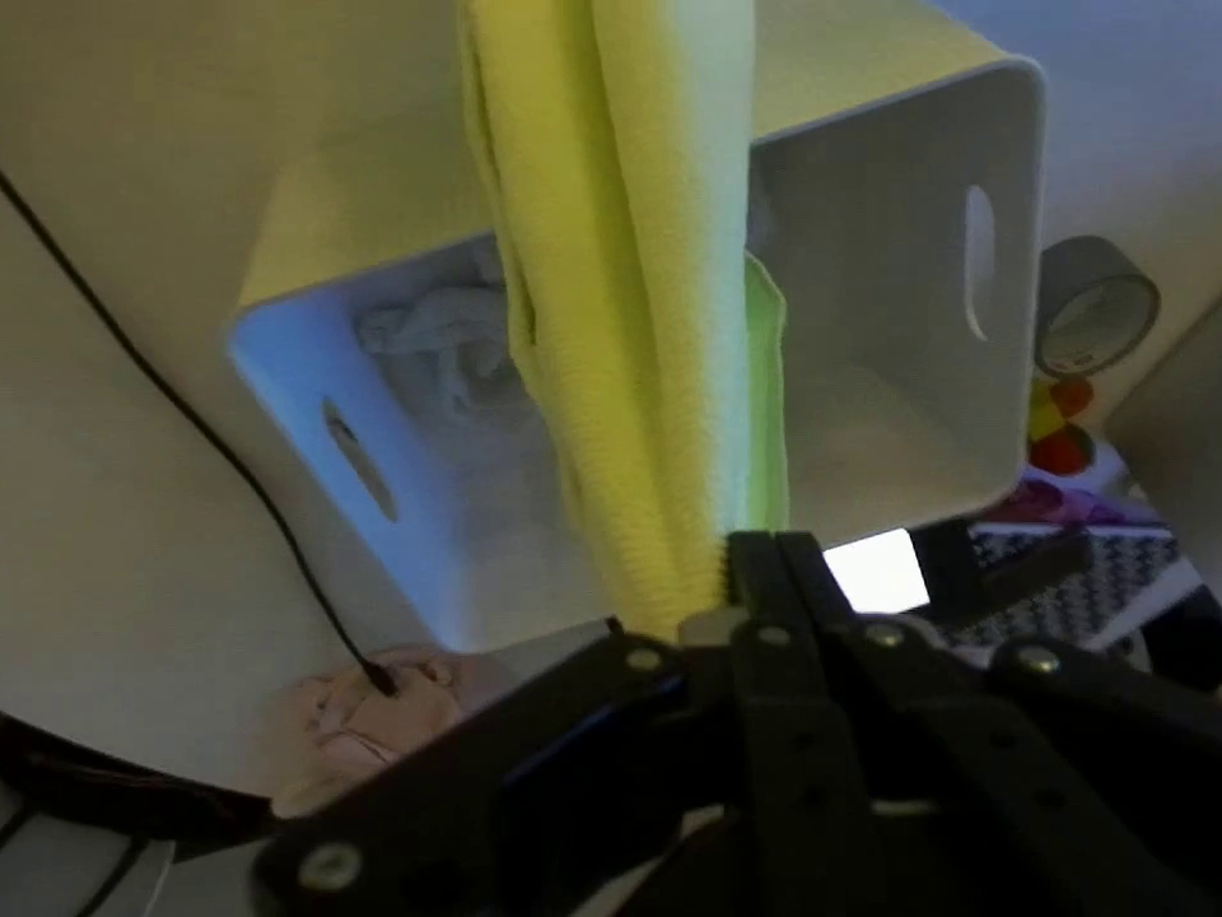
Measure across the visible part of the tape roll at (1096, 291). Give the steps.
True size ≈ 10.1 cm
Opposite edges: (1094, 372), (1103, 239)
Size in pixels = √((1103 - 1094)² + (372 - 239)²) = 133 px
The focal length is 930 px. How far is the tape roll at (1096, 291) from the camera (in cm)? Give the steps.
Depth = focal length · true size / size in pixels = 930 · 10.1 / 133 = 70.6 cm
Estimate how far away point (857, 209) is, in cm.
59.5
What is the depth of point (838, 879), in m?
0.075
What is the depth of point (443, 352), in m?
0.606
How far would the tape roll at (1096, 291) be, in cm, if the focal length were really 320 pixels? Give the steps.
Depth = focal length · true size / size in pixels = 320 · 10.1 / 133 = 24.3 cm
